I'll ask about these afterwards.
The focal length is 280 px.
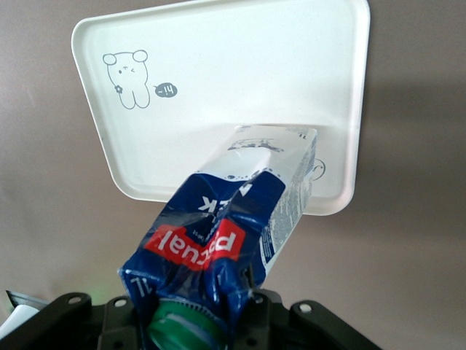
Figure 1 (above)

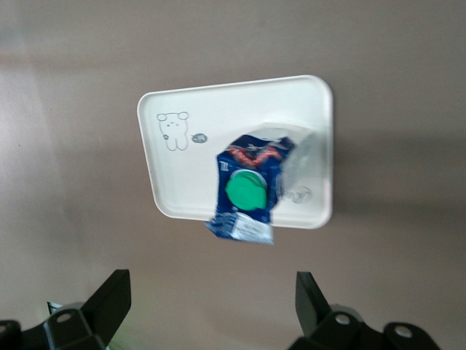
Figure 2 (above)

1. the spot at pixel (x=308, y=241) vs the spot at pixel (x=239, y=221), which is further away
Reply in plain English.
Out of the spot at pixel (x=308, y=241) and the spot at pixel (x=239, y=221), the one further from the camera is the spot at pixel (x=308, y=241).
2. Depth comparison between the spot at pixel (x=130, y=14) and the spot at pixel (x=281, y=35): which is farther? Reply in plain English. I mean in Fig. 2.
Comparing the spot at pixel (x=281, y=35) and the spot at pixel (x=130, y=14), the more distant object is the spot at pixel (x=130, y=14).
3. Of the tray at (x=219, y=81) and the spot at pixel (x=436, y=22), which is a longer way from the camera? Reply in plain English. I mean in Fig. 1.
For the tray at (x=219, y=81) versus the spot at pixel (x=436, y=22), the deeper object is the tray at (x=219, y=81).
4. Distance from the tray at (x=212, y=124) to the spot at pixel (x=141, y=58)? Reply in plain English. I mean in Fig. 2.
Between the spot at pixel (x=141, y=58) and the tray at (x=212, y=124), the distance is 15.8 cm.
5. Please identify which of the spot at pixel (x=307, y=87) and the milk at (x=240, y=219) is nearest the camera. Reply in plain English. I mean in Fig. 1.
Between the spot at pixel (x=307, y=87) and the milk at (x=240, y=219), the lens is nearest to the milk at (x=240, y=219).
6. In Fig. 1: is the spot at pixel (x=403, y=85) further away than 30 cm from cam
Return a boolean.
false
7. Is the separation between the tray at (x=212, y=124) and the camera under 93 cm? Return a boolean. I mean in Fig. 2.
true
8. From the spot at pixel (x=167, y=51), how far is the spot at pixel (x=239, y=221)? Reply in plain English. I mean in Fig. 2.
The spot at pixel (x=239, y=221) lies at a distance from the spot at pixel (x=167, y=51) of about 30.4 cm.
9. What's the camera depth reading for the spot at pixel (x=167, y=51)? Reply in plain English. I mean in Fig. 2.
The spot at pixel (x=167, y=51) appears at a camera distance of 43.1 cm.
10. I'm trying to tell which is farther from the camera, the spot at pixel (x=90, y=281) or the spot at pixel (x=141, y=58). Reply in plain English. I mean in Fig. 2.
Measured from the camera, the farther of the spot at pixel (x=90, y=281) and the spot at pixel (x=141, y=58) is the spot at pixel (x=90, y=281).
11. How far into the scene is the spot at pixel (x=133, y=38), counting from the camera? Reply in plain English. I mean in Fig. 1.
The distance from the camera to the spot at pixel (x=133, y=38) is 30.0 cm.
